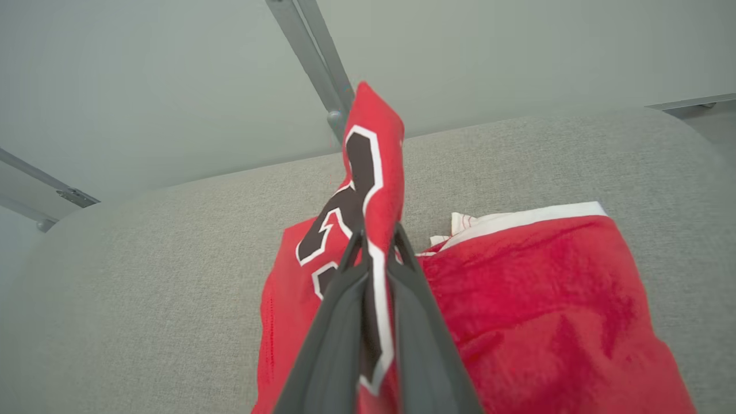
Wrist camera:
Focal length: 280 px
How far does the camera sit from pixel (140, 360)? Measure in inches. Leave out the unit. 10.5
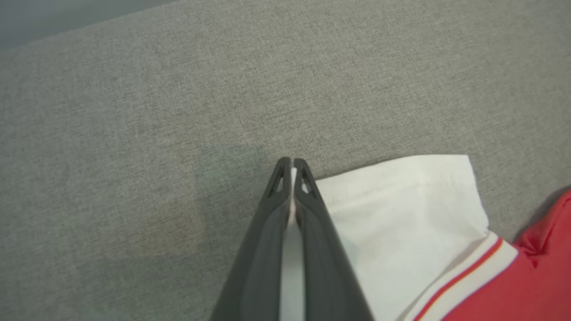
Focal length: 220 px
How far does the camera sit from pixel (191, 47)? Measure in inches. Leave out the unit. 4.9
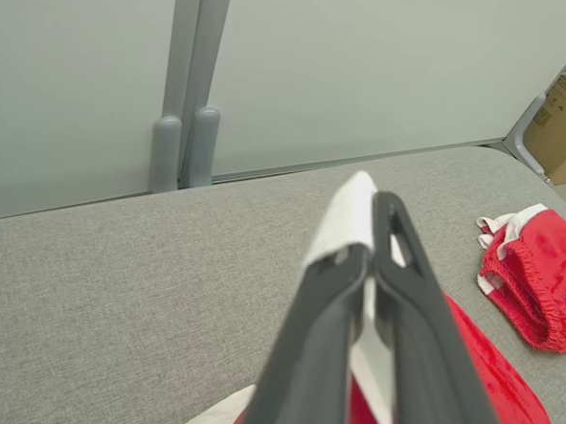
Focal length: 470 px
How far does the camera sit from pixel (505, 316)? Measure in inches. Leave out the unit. 16.9
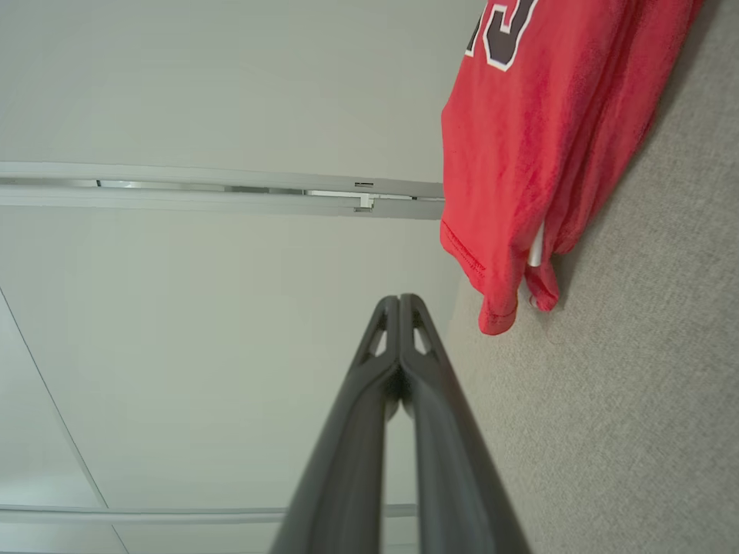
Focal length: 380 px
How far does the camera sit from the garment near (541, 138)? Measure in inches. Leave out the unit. 6.7
